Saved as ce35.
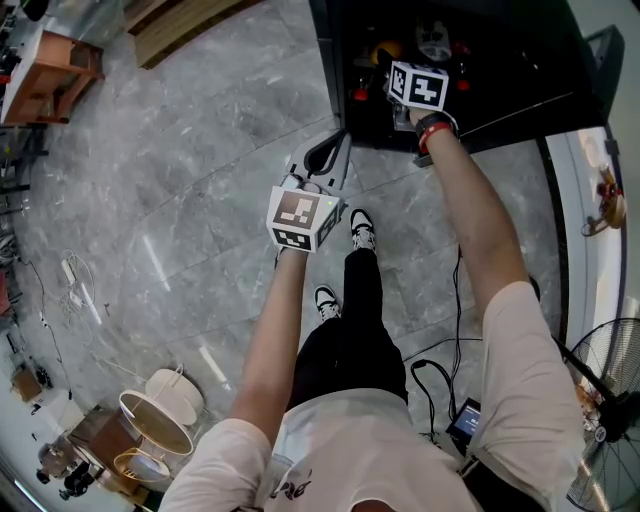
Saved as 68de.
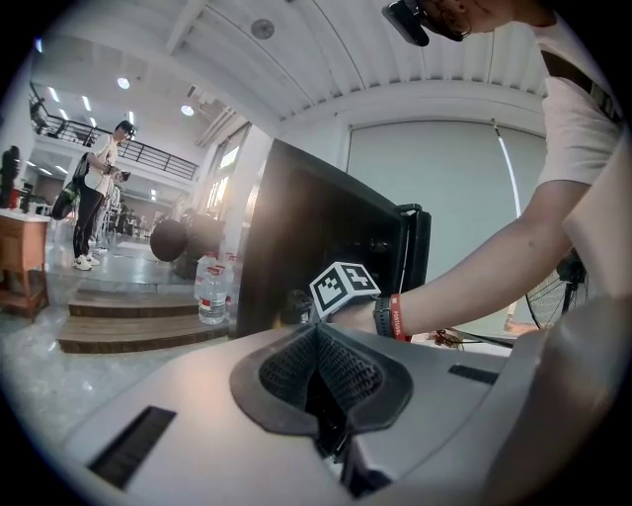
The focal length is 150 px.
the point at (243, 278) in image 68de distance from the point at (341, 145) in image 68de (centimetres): 196
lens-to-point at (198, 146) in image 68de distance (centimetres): 436
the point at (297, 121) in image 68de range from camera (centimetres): 196
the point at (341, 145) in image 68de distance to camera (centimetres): 158
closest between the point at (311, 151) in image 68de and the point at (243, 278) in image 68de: point at (243, 278) in image 68de
